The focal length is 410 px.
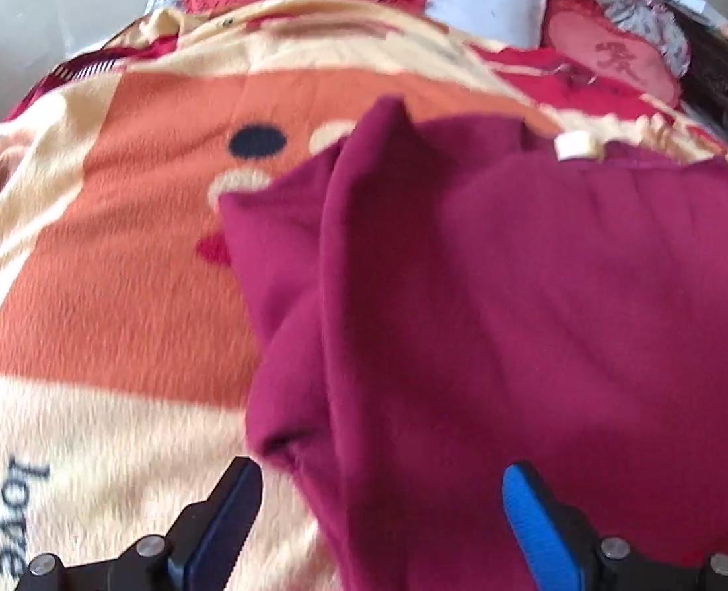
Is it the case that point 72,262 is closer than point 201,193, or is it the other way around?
point 72,262

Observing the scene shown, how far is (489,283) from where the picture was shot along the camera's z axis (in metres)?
0.173

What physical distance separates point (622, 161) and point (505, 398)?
0.202 metres

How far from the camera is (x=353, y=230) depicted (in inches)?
6.13

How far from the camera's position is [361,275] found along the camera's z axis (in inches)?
5.88

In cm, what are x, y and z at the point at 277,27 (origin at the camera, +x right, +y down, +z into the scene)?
(-8.0, -24.9, 30.6)

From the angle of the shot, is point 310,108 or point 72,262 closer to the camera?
point 72,262

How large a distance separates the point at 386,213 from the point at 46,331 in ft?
0.553

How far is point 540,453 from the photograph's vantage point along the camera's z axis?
0.441ft

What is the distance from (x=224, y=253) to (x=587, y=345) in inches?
7.06

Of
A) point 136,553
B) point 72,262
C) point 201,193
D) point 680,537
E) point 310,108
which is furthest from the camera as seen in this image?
point 310,108

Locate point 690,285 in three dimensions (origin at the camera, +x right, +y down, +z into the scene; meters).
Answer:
(0.197, -0.015, 0.187)

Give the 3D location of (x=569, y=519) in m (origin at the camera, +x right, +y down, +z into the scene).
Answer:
(0.047, 0.050, 0.073)

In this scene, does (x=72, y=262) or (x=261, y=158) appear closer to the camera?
(x=72, y=262)

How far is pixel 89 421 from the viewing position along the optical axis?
13.6 cm

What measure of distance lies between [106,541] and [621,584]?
168mm

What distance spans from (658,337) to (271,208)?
0.664ft

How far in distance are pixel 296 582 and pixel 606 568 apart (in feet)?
0.361

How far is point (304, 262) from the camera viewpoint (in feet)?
0.519

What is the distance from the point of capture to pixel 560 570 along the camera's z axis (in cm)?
6.2

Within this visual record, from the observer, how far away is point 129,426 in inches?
5.51

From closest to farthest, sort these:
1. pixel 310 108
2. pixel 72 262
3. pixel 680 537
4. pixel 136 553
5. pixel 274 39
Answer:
pixel 136 553 → pixel 680 537 → pixel 72 262 → pixel 310 108 → pixel 274 39

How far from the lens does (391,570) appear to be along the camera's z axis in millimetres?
102
